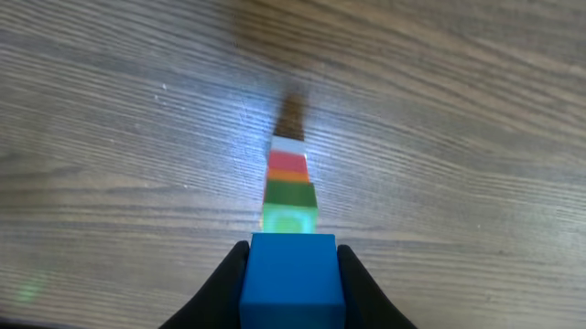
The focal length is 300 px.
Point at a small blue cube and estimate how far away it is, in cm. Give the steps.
Pixel: (291, 297)
Edges: (244, 281), (340, 281)
Size in the image = 340 − 244 = 96 px
Actual size ≈ 2.4 cm
Distance from the camera = focal length × actual size ÷ size in the image = 300 × 2.4 ÷ 96 = 7.5 cm
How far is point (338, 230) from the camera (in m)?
0.267
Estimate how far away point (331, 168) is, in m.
0.243
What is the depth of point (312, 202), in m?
0.151
